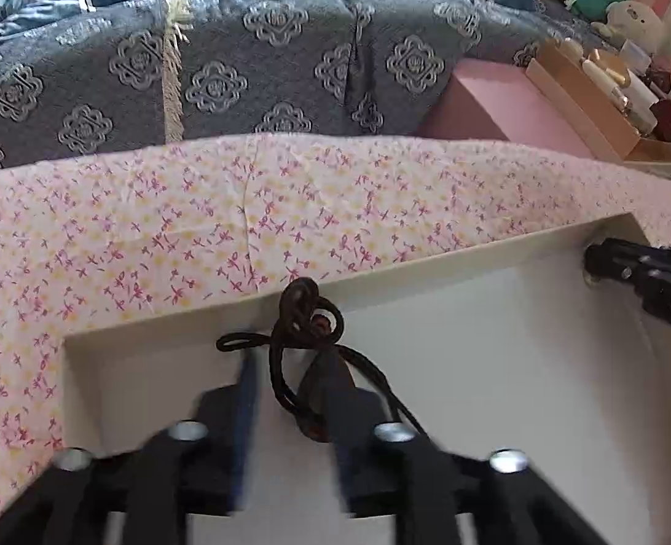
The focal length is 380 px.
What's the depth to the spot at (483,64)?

approximately 50.9 cm

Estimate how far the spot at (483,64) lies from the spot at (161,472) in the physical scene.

approximately 64.2 cm

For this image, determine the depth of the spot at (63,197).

approximately 17.6 cm

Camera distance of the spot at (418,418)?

approximately 15.2 cm

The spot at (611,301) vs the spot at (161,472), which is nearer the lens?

the spot at (161,472)

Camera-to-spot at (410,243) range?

approximately 19.9 cm

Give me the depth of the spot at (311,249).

approximately 18.6 cm

